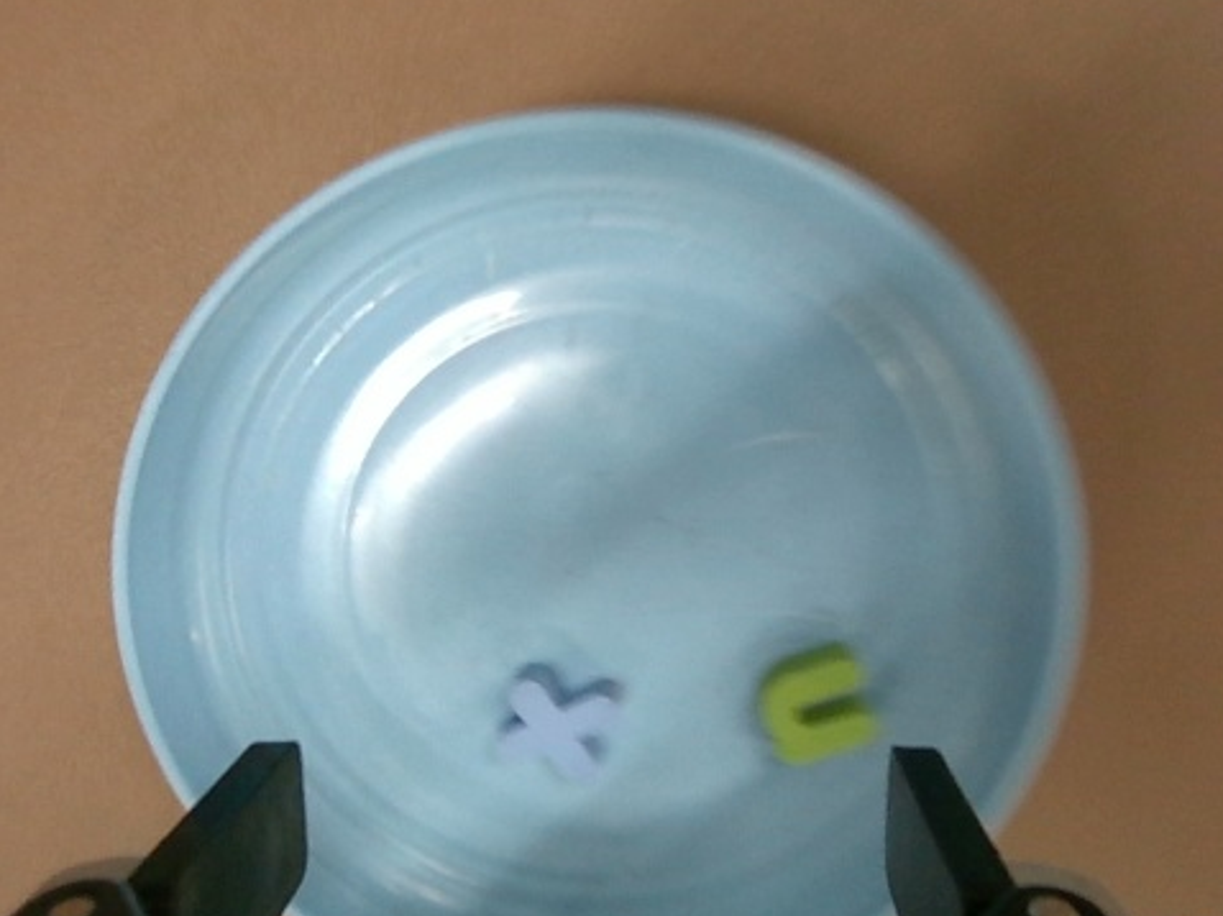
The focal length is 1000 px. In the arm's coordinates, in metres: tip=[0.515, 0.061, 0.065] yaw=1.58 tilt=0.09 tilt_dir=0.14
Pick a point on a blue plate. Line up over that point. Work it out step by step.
Blue plate: pixel (602, 482)
Going straight down, the gripper lands at: (609, 645)
Gap right in the picture ≈ 0.000 m
Gap up in the picture ≈ 0.039 m
Picture right, in the arm's axes = (cos(yaw), sin(yaw)) = (cos(1.58), sin(1.58)) = (-0.009, 1.000)
Picture up, in the arm's axes = (-sin(yaw), cos(yaw)) = (-1.000, -0.009)
Move = gap right * picture right + gap up * picture up = 0.000 * (-0.009, 1.000) + 0.039 * (-1.000, -0.009) = (-0.039, 0.000) m
New position = tip + move = (0.515, 0.061) + (-0.039, 0.000) = (0.476, 0.061) m
Length of the move = sqrt((-0.039)^2 + 0.000^2) = 0.039 m
Lined up before moving (within 0.02 m)? 0.039 >= 0.02, so no
